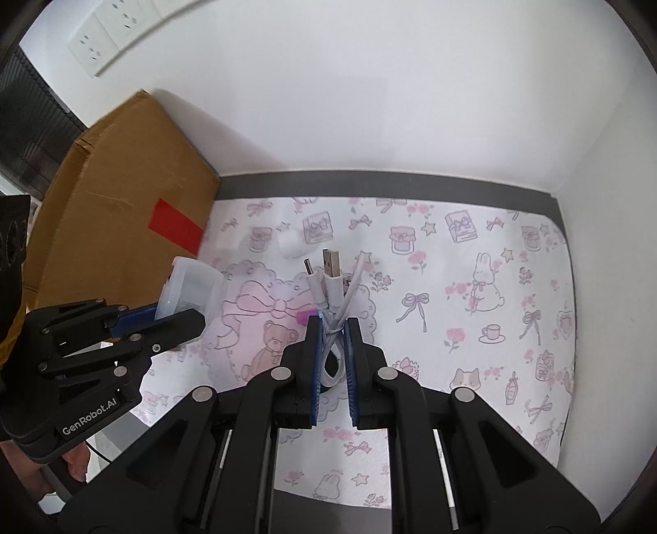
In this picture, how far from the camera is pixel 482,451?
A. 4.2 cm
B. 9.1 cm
A
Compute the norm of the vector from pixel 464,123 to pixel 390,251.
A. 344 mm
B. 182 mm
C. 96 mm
B
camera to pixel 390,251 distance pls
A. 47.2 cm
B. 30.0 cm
B
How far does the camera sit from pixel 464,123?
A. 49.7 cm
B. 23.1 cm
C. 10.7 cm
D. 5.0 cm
B
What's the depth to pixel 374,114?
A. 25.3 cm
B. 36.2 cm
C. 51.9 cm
A
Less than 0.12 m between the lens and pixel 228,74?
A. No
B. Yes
A
